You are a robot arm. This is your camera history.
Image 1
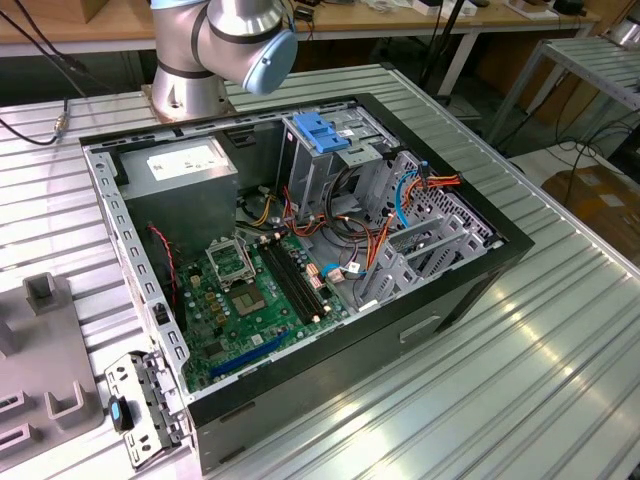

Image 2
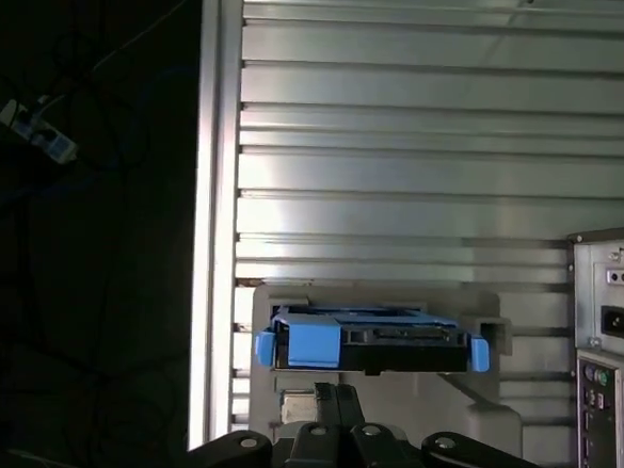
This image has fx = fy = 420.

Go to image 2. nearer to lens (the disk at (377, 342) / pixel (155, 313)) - the disk at (377, 342)
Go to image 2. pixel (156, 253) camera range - 117.8 centimeters
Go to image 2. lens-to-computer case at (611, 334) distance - 34.2 centimeters
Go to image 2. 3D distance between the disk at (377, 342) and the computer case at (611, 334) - 24.7 centimeters
